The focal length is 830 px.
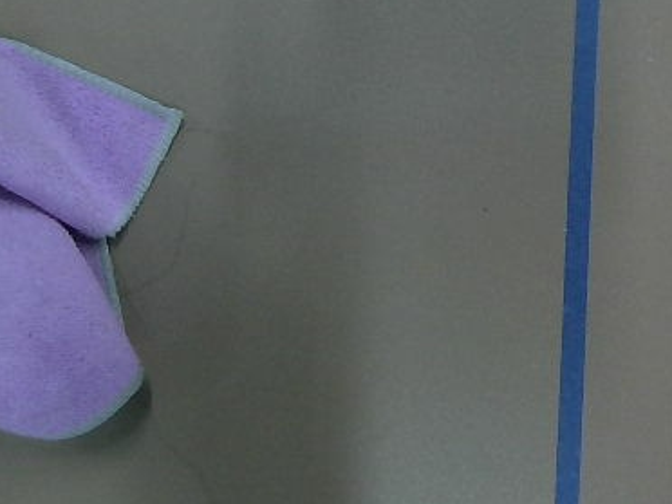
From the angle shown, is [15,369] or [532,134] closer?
[15,369]

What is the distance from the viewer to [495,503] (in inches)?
14.13

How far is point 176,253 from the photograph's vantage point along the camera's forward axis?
0.369 m

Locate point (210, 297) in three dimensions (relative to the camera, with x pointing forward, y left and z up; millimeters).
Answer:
(368, 54, -19)

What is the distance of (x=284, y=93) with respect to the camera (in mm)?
363

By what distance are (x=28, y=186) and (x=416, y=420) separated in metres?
0.184

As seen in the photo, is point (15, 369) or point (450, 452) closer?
point (15, 369)

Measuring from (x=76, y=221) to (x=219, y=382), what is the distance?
9.0cm

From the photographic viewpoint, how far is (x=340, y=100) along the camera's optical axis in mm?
361

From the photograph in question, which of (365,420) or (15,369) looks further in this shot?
(365,420)

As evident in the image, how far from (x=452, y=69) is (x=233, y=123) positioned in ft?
0.322

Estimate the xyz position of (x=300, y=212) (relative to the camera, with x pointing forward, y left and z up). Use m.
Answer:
(0.364, 0.015, 0.017)

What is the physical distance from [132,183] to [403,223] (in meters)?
0.119

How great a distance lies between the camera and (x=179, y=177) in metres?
0.369

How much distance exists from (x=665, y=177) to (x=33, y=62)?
0.914ft

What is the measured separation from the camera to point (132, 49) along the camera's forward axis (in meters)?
0.369

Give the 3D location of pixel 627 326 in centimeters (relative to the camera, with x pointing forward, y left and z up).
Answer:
(35.2, -12.4, -3.2)

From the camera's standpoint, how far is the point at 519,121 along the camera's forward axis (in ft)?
1.161

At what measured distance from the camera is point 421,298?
35.9 cm

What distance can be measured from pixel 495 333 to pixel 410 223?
0.195ft

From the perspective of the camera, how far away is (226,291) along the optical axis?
368 millimetres
